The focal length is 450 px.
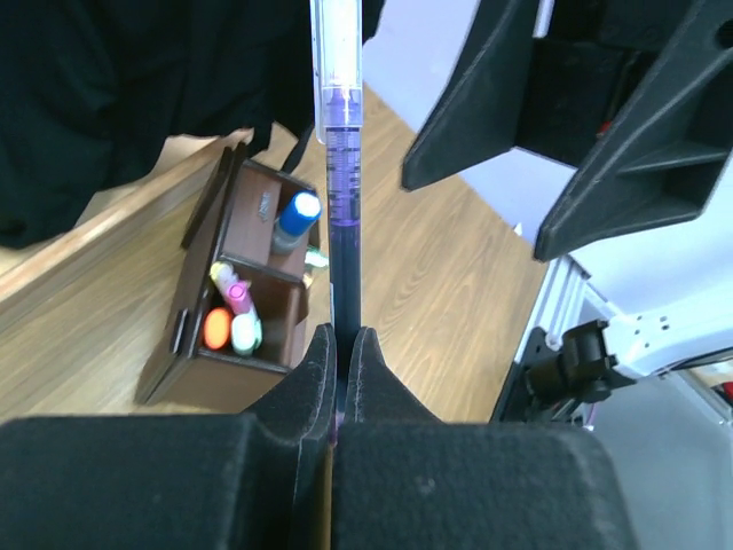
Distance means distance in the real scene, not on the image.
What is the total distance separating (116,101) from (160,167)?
12.0 centimetres

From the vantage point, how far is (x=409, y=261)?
2.073 ft

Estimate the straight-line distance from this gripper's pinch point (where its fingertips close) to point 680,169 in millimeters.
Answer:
137

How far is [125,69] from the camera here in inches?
13.86

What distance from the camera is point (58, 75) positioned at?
0.33 metres

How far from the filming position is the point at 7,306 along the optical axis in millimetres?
338

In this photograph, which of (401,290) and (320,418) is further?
(401,290)

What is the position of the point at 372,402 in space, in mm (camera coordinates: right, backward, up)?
(1, -85, -23)

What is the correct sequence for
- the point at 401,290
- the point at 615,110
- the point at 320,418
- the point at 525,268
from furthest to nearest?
the point at 525,268, the point at 401,290, the point at 615,110, the point at 320,418

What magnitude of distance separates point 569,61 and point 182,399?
0.37 metres

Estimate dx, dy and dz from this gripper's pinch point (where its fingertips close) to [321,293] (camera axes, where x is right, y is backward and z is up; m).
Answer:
(-0.051, -0.383, 0.003)

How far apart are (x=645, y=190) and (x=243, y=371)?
10.37 inches

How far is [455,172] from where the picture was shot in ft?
0.64

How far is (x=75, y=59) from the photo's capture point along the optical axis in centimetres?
32.2

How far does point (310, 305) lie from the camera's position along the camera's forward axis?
0.52 m

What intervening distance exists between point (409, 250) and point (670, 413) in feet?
1.91

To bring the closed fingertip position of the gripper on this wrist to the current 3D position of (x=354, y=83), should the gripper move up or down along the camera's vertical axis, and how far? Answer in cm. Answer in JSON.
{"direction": "up", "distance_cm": 7.1}

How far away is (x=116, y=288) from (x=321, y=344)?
369 mm

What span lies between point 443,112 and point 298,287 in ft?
0.73

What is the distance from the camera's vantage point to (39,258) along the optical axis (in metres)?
0.35

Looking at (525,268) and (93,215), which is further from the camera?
(525,268)

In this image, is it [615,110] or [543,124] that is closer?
[615,110]

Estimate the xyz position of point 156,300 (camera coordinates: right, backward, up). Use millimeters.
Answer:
(-206, -432, -20)

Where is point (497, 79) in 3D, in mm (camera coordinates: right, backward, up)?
(53, -186, 84)

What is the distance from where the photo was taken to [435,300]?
24.61 inches

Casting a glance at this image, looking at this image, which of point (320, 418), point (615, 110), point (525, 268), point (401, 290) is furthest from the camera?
point (525, 268)

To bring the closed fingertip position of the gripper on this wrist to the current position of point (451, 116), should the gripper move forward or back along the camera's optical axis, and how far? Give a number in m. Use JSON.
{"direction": "forward", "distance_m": 0.026}
